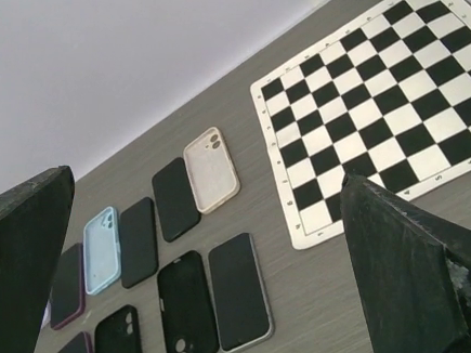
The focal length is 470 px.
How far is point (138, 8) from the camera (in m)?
0.800
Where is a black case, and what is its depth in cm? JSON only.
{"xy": [188, 322], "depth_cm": 60.8}
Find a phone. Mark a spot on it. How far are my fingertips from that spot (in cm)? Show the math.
Where the fingertips would meet: at (203, 184), depth ~ 14.9 cm
Phone: at (239, 298), depth ~ 57.8 cm
Ahead = object depth - fingertip depth = 57.8 - 14.9 = 42.9 cm
Right of the fingertips ~ 3.6 cm
Down from the fingertips ~ 18.9 cm
Distance = sqrt(ahead**2 + right**2 + down**2) = sqrt(42.9**2 + 3.6**2 + 18.9**2) = 47.0 cm
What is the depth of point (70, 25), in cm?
80.0
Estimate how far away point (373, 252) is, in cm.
12.1
